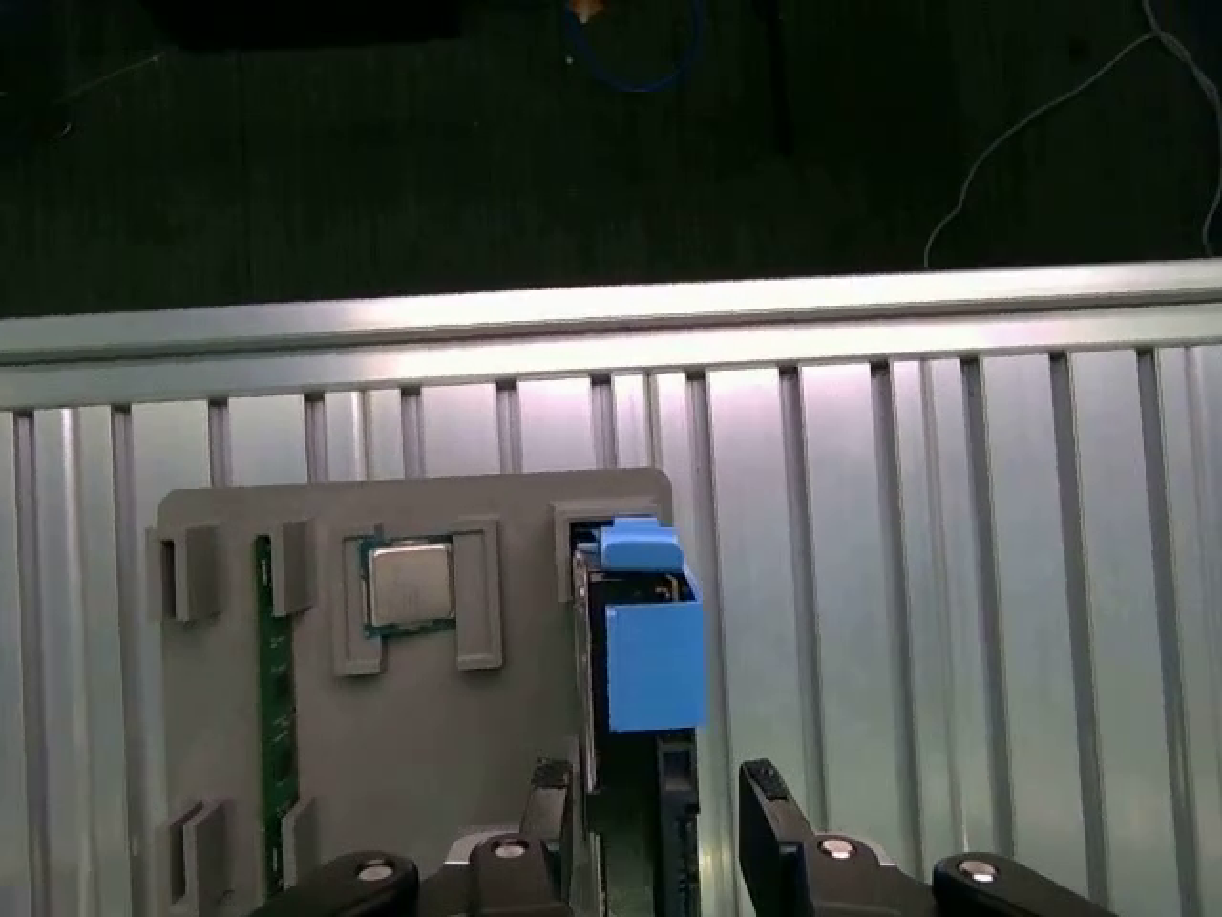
Quick one: depth of the disk at x=640, y=640 in inches? Number only. 6.1
How far does the green memory stick at x=279, y=728 sit from the processor chip at x=405, y=585 in inches? Number only. 2.8
How far from the camera would you say the green memory stick at x=279, y=728 is in inches? Number only. 11.2
how wide is the processor chip at x=405, y=585, more than 2 in? no
